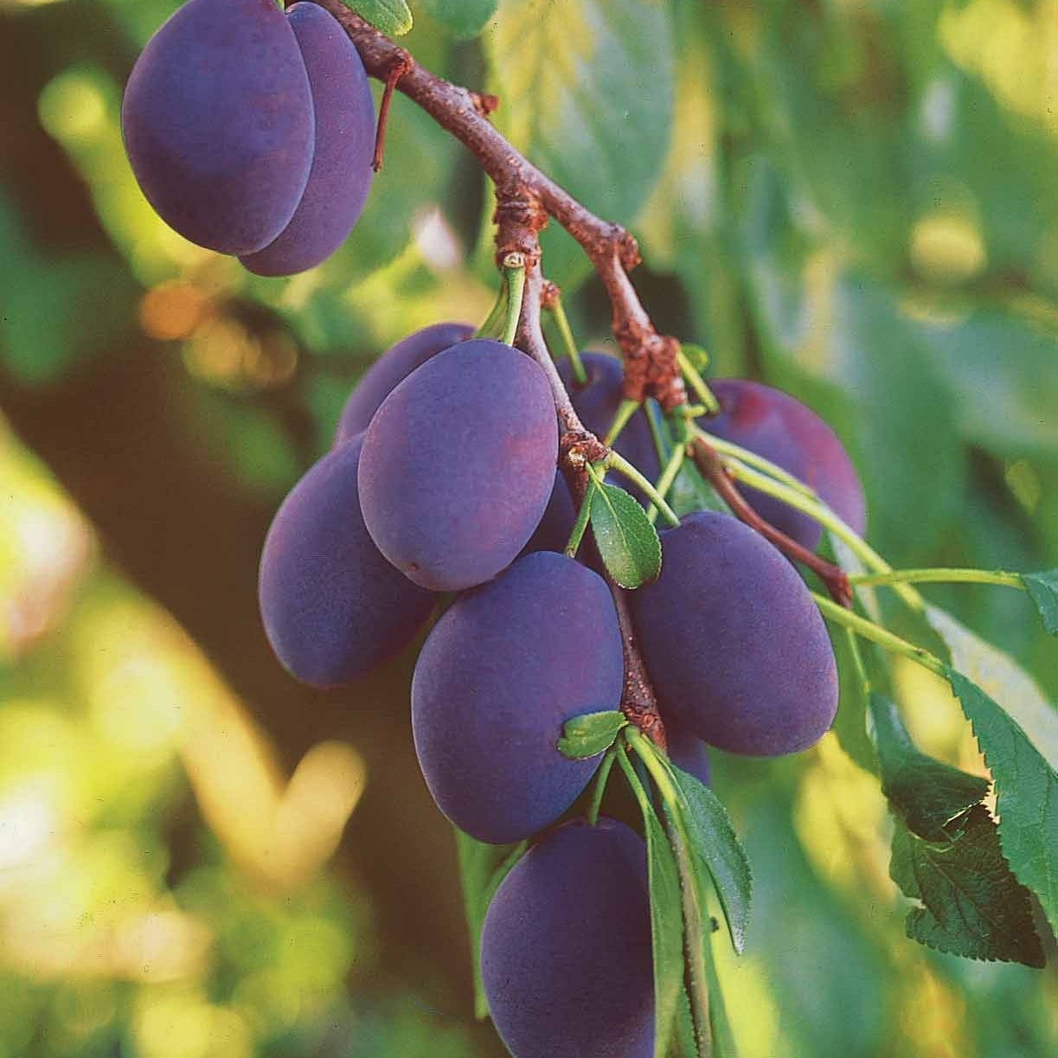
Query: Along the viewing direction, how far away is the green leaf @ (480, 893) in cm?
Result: 35.0 centimetres
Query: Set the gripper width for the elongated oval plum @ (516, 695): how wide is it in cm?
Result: 3.4 centimetres
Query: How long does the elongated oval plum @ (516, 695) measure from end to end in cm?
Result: 4.9 centimetres
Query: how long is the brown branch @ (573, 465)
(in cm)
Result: 10.3 centimetres
